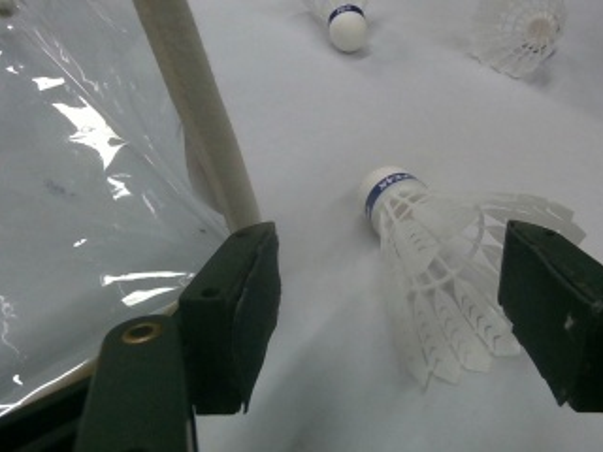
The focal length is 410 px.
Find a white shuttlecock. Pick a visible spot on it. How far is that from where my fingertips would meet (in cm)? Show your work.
Where the fingertips would meet: pixel (385, 253), depth ~ 11.4 cm
White shuttlecock: pixel (519, 25), depth ~ 35.0 cm
Forward = object depth - fingertip depth = 35.0 - 11.4 = 23.6 cm
Right of the fingertips ~ 13.5 cm
Down from the fingertips ~ -18.0 cm
Total distance = sqrt(forward**2 + right**2 + down**2) = sqrt(23.6**2 + 13.5**2 + (-18.0)**2) = 32.6 cm
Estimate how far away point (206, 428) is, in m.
0.114
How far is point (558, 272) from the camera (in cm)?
7.7
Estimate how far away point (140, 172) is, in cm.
17.9
